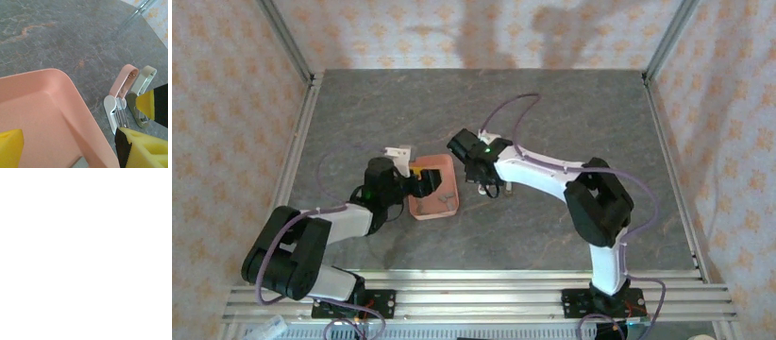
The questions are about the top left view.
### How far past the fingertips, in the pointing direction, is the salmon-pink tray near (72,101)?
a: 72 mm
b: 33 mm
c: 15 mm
a: 72 mm

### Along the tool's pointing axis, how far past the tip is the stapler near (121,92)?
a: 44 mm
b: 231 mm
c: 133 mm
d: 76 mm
c: 133 mm

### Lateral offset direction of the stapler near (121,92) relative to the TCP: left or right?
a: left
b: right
b: right

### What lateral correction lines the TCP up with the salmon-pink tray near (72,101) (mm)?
4 mm right

